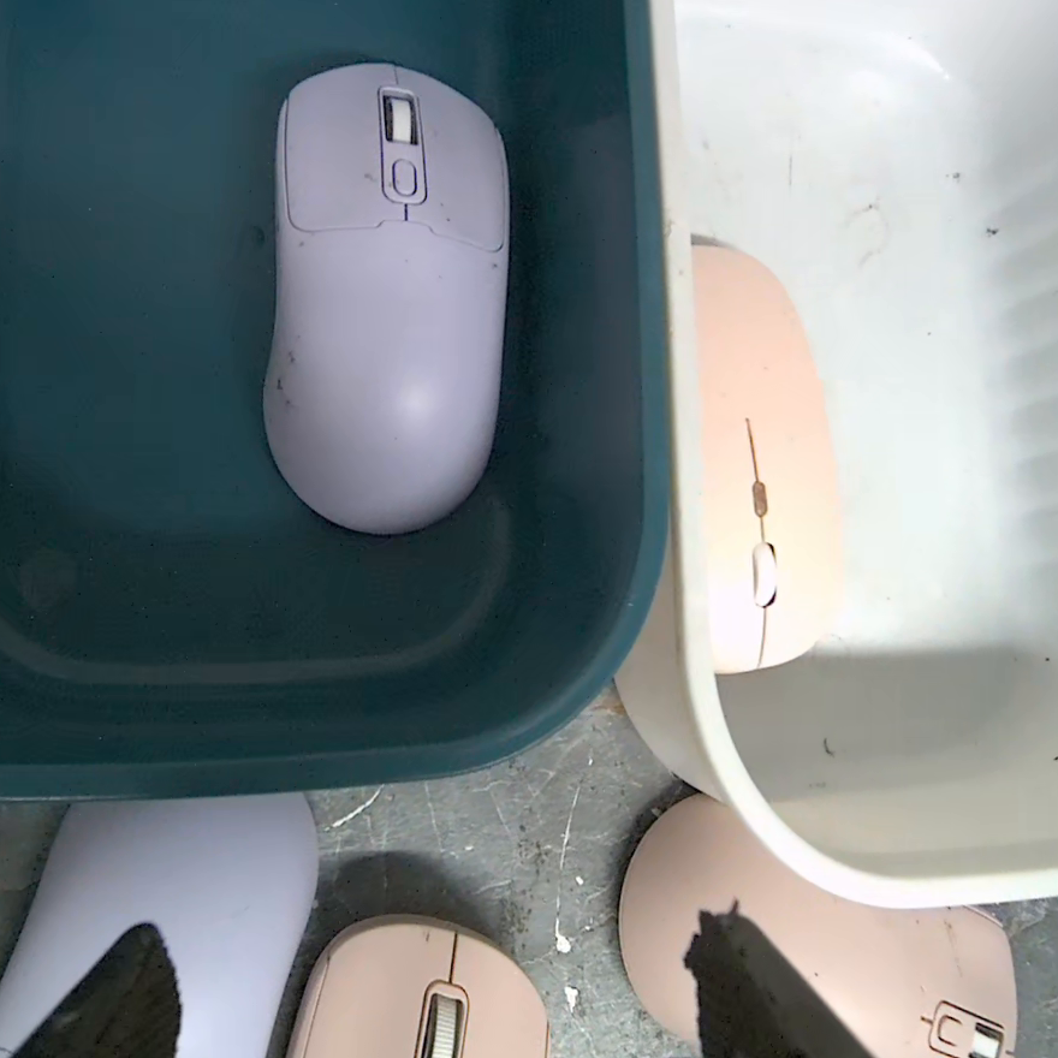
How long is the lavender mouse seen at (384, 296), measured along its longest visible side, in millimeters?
109 millimeters

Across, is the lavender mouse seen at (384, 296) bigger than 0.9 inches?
Yes

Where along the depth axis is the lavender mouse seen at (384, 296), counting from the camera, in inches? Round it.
7 inches

